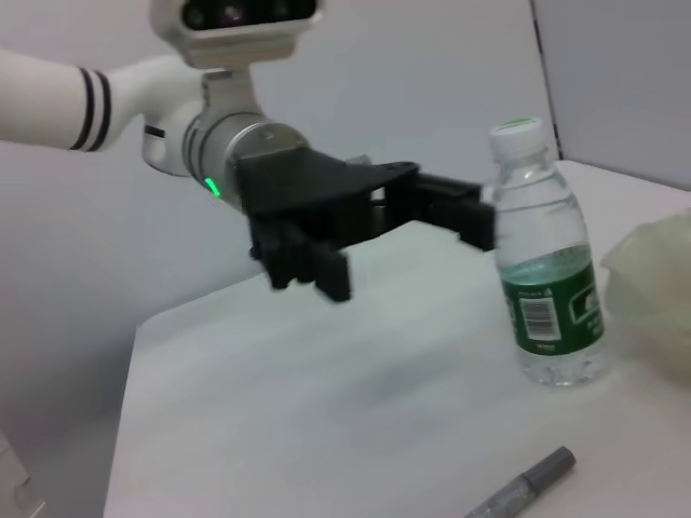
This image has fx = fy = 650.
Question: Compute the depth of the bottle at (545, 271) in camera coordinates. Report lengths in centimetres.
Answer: Roughly 40.9 cm

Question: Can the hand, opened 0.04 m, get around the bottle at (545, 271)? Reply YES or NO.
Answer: NO

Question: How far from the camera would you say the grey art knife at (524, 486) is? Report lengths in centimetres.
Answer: Roughly 35.7 cm

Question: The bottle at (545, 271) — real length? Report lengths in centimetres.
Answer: Roughly 18.0 cm

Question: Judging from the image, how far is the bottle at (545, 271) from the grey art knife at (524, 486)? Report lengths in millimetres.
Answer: Roughly 129 mm

